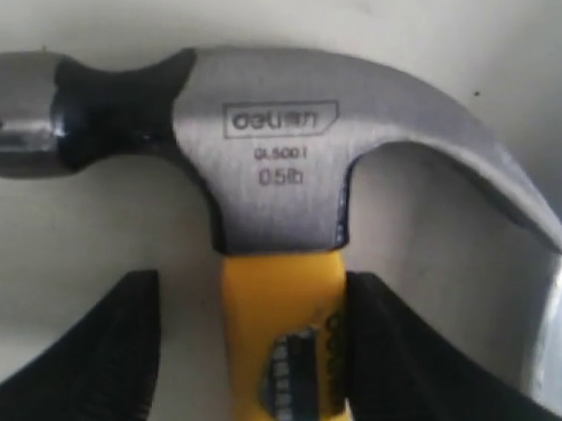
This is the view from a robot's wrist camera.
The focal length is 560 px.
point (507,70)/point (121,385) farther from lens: Point (507,70).
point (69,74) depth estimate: 9.7 centimeters.
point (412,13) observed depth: 11.9 centimeters.
